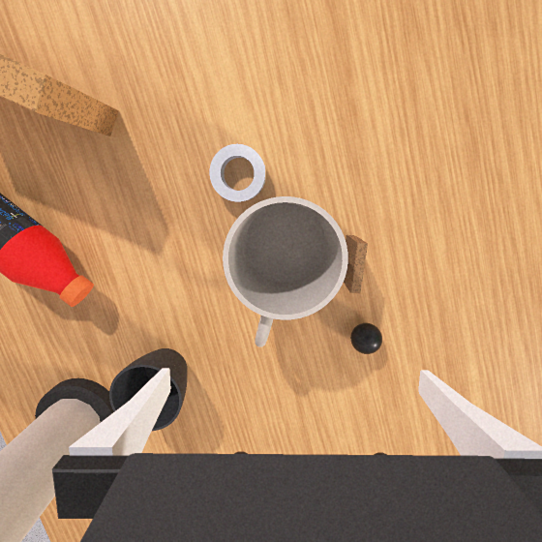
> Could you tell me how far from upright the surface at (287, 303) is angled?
Roughly 1 degree.
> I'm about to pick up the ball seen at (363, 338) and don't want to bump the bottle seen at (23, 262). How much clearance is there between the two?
Roughly 26.6 cm.
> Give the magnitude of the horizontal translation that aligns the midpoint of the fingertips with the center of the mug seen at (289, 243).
Roughly 2.5 cm.
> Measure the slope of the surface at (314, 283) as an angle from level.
Roughly 87 degrees.
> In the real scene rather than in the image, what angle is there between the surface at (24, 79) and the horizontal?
Roughly 0 degrees.
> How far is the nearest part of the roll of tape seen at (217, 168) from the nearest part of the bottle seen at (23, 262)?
Roughly 15.5 cm.
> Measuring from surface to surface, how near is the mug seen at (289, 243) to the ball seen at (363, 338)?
Roughly 6.5 cm.
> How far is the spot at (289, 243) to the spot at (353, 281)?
Roughly 8.3 cm.
